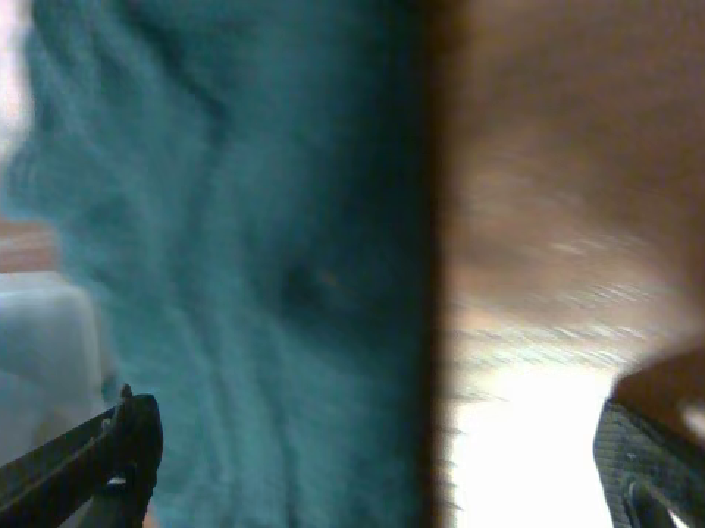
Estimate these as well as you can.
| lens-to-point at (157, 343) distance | 0.197 m. |
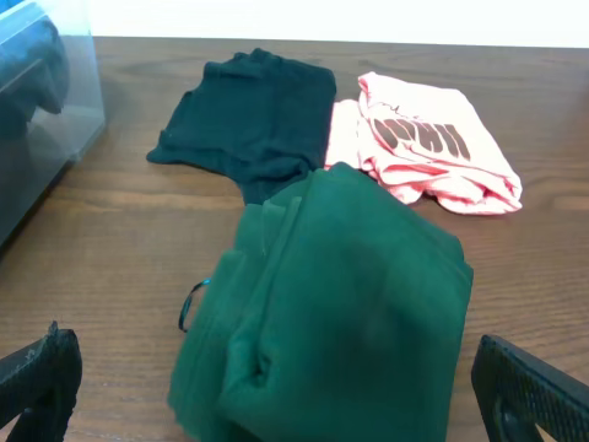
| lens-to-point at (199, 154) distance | 0.351 m. |
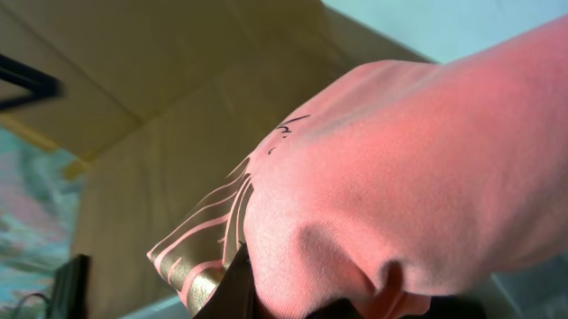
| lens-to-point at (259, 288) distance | 0.071 m. |
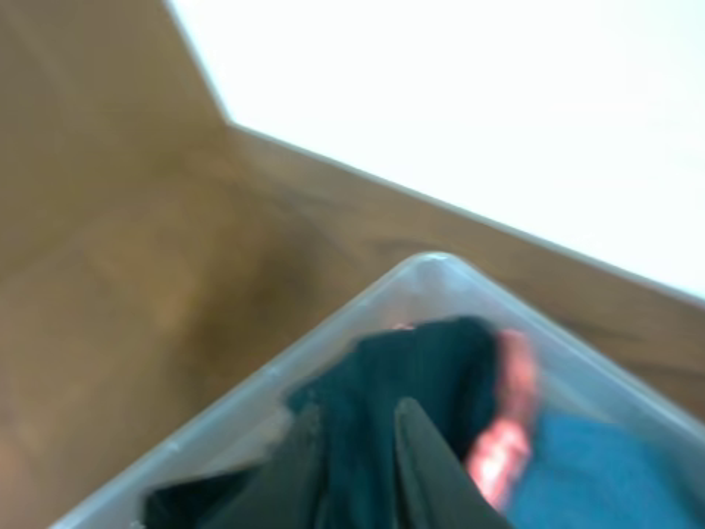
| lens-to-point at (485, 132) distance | 0.482 m. |
